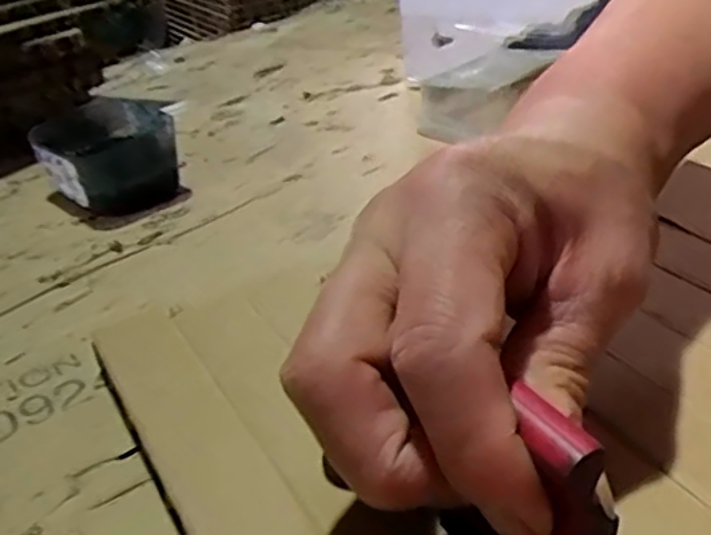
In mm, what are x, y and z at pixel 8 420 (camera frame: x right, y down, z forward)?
(-120, 53, 259)

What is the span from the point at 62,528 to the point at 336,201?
8.64 inches

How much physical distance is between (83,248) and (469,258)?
255mm

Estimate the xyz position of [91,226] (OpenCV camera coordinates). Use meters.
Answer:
(-0.136, -0.021, 0.385)

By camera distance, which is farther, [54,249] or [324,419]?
[54,249]

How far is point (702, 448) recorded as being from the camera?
0.673 ft

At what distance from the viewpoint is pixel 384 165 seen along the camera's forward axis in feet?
1.402

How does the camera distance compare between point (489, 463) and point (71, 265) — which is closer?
point (489, 463)

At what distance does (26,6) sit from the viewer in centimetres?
44.5

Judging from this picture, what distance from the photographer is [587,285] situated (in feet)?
0.599

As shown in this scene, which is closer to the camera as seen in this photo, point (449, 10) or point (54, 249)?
point (54, 249)

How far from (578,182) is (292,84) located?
0.424 meters

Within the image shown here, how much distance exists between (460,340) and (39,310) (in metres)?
0.227

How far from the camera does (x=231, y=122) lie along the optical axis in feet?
1.696

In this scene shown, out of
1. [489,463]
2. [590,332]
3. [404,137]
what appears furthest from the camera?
[404,137]

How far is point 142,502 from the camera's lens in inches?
8.80

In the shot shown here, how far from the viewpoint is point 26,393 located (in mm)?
270

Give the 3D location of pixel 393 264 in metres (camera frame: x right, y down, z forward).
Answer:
(0.009, -0.001, 0.182)

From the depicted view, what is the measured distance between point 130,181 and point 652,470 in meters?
0.294

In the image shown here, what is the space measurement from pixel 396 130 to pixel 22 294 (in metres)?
0.246

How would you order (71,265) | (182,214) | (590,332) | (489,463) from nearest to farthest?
(489,463), (590,332), (71,265), (182,214)

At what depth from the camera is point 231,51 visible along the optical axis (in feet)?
2.273

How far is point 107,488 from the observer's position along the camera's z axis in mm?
229
